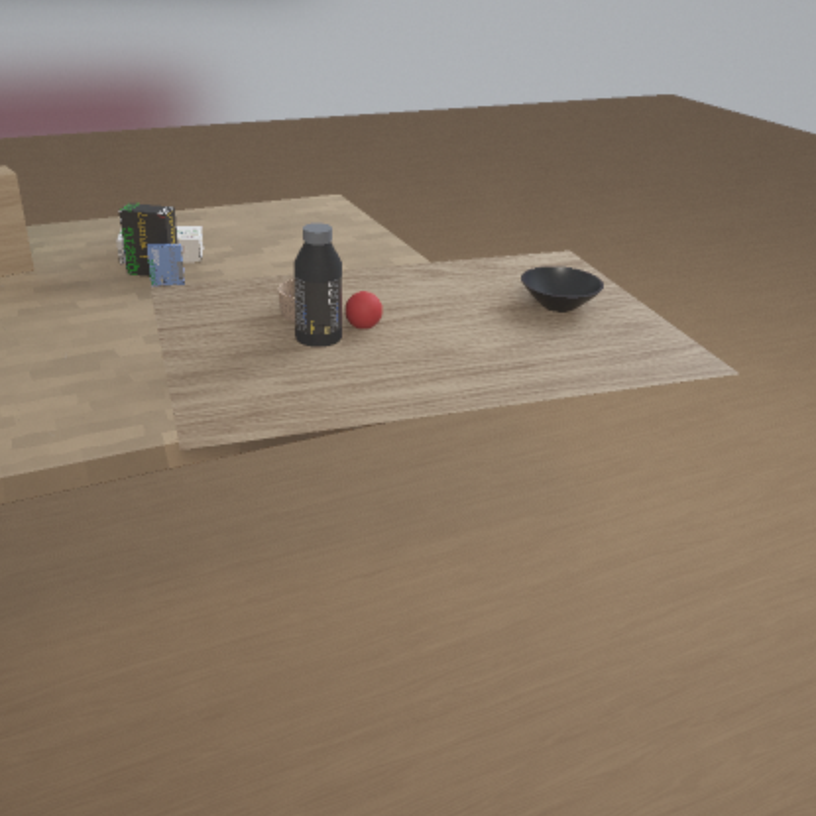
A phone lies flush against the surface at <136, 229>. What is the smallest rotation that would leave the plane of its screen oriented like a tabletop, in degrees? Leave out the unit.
90
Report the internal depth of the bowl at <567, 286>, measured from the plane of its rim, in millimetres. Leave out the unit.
29
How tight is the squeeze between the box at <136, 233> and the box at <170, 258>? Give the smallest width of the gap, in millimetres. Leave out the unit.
16
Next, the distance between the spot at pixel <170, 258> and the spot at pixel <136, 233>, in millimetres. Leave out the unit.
58
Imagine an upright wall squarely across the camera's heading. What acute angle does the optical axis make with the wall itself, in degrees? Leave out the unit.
60
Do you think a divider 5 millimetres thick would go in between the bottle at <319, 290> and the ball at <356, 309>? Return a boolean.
True
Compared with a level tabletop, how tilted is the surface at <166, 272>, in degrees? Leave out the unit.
90
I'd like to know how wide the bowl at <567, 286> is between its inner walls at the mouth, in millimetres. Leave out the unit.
92
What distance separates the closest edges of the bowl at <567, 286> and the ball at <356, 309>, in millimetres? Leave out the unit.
178
